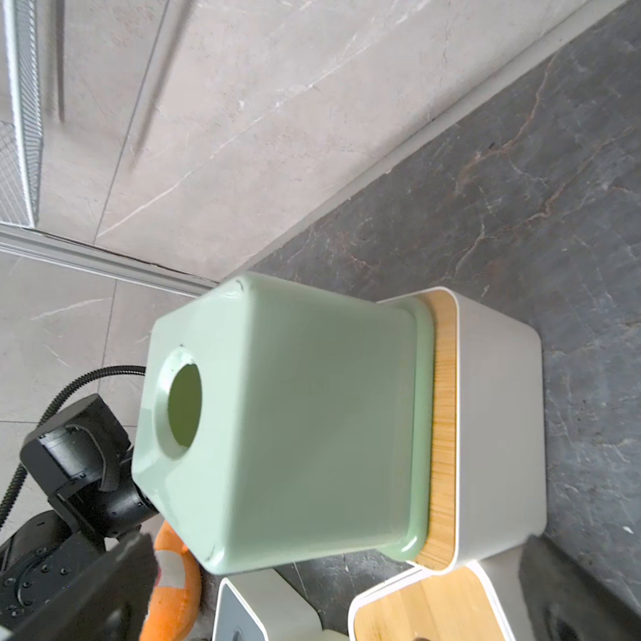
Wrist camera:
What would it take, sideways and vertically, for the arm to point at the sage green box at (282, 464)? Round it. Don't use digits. Two centimetres to the left; zero centimetres up
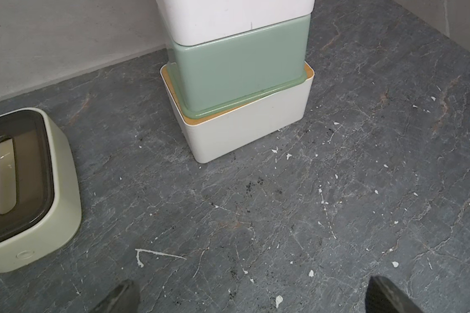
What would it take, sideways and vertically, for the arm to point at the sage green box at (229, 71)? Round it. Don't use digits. Three centimetres to the left; zero centimetres up
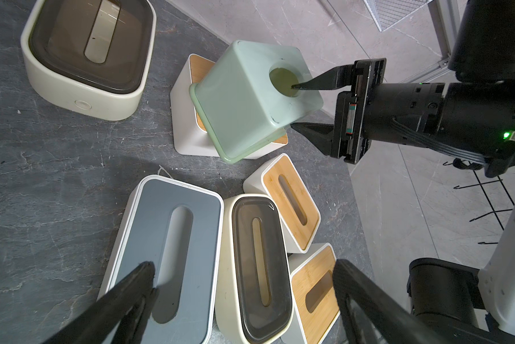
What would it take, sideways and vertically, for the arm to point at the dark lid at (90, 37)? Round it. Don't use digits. Twenty centimetres to the left; eleven centimetres up
